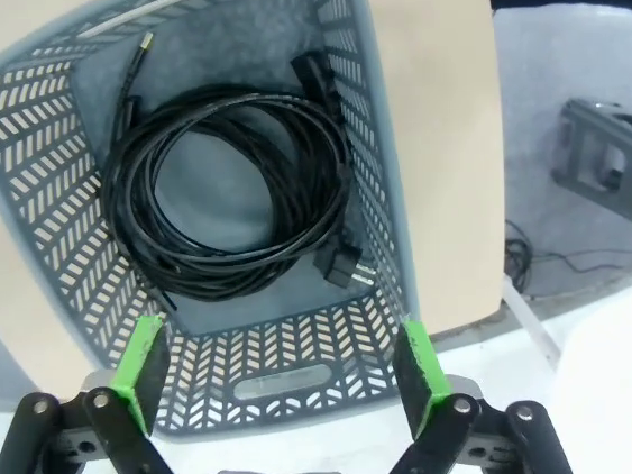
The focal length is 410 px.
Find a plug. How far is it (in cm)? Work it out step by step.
Position in the image: (338, 264)
Edge pixels: (337, 285), (354, 247)
Apparent size = √((354 − 337)² + (285 − 247)²) = 42 px
Actual size ≈ 3.5 cm
Depth = focal length × actual size / apparent size = 410 × 3.5 / 42 = 34.2 cm
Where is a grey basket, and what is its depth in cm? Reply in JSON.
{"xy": [291, 353], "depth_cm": 34.3}
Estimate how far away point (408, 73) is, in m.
0.301
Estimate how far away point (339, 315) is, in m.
0.371
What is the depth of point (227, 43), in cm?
27.0
